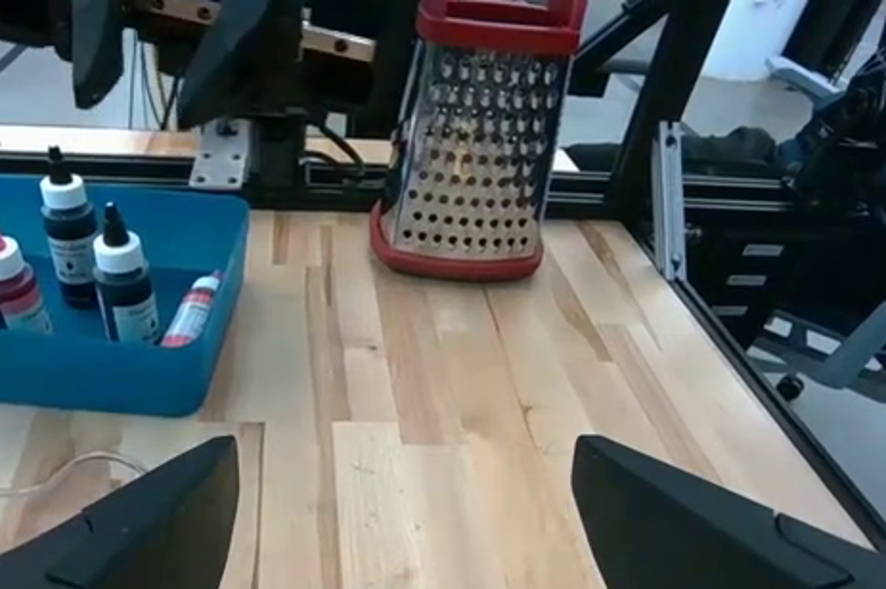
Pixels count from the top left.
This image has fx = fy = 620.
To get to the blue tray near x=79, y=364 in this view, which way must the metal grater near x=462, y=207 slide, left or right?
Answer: left
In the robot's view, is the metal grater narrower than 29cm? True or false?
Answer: true
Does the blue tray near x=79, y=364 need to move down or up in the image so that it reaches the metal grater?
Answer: up
